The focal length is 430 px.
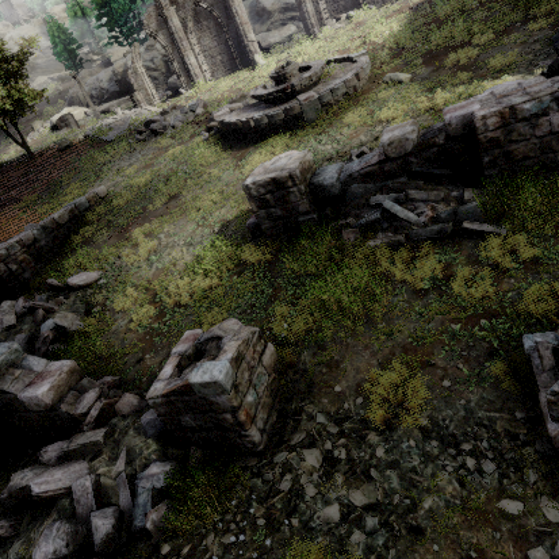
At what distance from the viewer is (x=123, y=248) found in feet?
43.0

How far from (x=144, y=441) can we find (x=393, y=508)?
3.61 m

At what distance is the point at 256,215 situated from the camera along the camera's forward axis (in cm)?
958

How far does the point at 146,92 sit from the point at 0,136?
3990cm

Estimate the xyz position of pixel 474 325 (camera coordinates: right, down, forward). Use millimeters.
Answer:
(2755, 640, 6157)

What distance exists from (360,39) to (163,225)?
13185 mm

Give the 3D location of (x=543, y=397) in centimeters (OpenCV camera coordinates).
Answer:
(269, 119, 446)

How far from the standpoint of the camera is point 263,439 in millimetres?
5853

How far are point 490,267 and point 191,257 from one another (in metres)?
7.07

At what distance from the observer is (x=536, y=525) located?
424cm

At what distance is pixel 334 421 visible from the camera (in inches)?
231

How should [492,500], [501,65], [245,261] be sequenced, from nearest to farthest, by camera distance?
[492,500]
[245,261]
[501,65]

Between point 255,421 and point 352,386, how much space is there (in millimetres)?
1462

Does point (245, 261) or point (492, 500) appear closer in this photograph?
point (492, 500)

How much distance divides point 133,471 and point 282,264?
15.4 feet

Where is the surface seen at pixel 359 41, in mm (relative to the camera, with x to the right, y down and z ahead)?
(3681, -11035, 19577)

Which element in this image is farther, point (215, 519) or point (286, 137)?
point (286, 137)

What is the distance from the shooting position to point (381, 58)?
634 inches

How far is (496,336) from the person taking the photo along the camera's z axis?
5880 millimetres

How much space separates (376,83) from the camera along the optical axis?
14.8 meters

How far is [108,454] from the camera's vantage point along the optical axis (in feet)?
21.0

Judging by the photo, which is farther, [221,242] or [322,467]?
[221,242]

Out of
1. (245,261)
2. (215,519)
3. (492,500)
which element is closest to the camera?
(492,500)
